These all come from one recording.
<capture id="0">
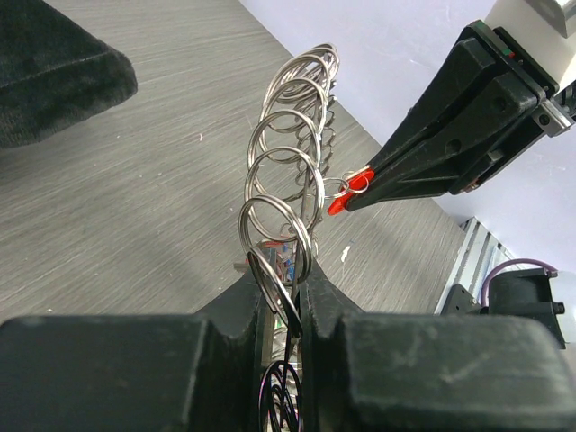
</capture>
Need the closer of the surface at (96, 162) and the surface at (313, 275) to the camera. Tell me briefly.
The surface at (313, 275), by the look of it.

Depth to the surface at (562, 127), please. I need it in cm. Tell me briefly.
It's roughly 17.9 centimetres from the lens.

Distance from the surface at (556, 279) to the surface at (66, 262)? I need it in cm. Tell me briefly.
About 50.1 centimetres.

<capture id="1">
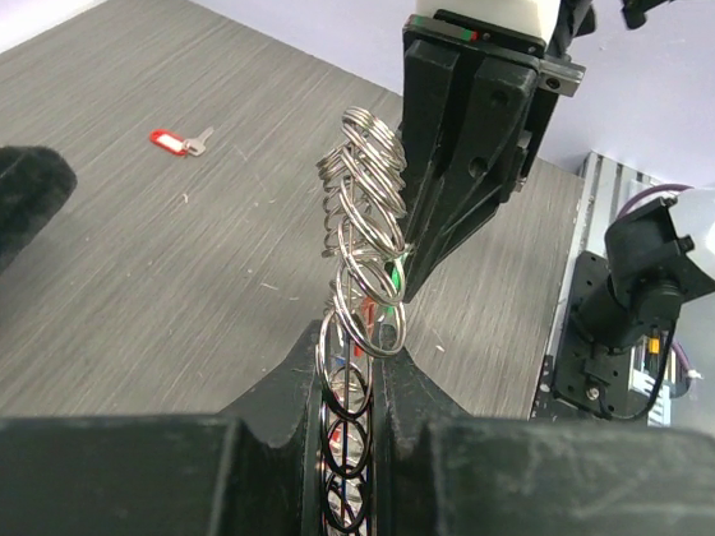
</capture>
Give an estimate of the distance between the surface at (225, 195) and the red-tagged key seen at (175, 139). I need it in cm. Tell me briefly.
It comes to 9.8 centimetres.

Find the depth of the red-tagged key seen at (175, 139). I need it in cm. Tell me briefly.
It's about 56.2 centimetres away.

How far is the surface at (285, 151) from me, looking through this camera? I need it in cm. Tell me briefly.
Approximately 59.2 centimetres.

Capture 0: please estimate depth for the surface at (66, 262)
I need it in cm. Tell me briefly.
It's about 30.9 centimetres away.

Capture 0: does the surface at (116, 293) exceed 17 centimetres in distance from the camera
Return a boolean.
true

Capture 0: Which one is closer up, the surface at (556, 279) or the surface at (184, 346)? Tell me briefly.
It looks like the surface at (184, 346) is nearer.

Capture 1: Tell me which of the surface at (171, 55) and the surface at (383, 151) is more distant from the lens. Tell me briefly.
It would be the surface at (171, 55).

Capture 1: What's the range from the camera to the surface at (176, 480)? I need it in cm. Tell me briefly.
Looks like 3.2 centimetres.

